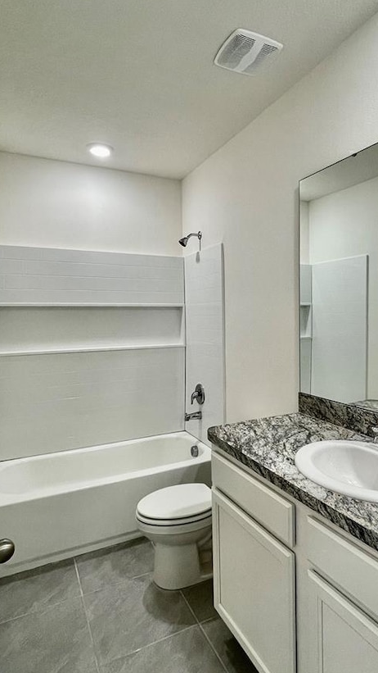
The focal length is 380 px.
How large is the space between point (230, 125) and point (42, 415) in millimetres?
2268

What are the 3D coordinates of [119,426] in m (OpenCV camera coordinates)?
(-0.53, 0.70, 3.03)

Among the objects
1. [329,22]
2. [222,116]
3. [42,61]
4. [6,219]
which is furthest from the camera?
[6,219]

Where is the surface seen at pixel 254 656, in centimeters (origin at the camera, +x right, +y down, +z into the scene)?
(24, 114, 135)

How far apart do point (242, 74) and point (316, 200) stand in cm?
68

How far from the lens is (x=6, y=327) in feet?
9.00

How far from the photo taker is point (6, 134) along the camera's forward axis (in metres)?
2.44

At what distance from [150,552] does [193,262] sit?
2.02 meters

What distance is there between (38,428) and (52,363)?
0.46m

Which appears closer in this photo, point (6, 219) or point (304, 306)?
point (304, 306)

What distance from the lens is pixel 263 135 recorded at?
6.82 ft

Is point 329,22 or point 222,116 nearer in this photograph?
point 329,22

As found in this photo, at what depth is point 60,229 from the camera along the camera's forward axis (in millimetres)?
2874

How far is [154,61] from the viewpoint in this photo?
170 centimetres

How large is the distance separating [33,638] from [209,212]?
258 centimetres

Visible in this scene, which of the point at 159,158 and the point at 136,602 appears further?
the point at 159,158

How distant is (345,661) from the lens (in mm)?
926

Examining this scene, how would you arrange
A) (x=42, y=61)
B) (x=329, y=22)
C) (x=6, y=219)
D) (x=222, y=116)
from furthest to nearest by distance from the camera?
(x=6, y=219)
(x=222, y=116)
(x=42, y=61)
(x=329, y=22)

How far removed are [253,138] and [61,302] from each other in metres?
1.69

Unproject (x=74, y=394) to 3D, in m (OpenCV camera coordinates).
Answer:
(-0.83, 0.43, 2.89)

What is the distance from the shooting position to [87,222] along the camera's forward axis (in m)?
2.95

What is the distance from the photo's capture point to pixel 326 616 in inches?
39.0

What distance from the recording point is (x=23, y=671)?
1606 millimetres
